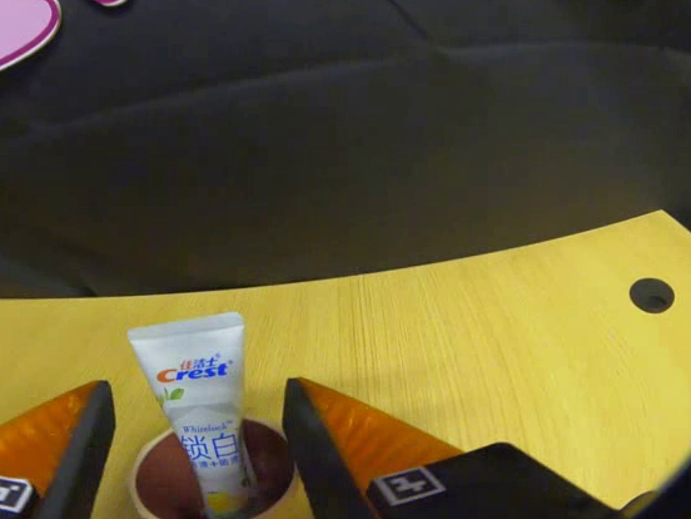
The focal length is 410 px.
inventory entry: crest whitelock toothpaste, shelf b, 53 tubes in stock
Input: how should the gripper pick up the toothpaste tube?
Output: grip the tube gently so it doesn't get squeezed, and lift it straight up out of the container it's standing in.
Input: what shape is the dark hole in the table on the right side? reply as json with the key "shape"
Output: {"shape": "round"}
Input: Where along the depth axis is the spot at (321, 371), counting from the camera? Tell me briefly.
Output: About 308 mm from the camera.
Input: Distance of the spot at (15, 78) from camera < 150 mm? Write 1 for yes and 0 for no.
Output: 0
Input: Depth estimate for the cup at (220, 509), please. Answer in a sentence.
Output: The camera is 148 mm from the cup at (220, 509).
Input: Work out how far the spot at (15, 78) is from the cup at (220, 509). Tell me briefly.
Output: Somewhere around 378 mm.
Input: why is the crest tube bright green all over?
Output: it isn't bright green all over, the crest tube is mostly white.
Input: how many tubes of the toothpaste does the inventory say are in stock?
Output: the inventory says there are 53 tubes in stock.
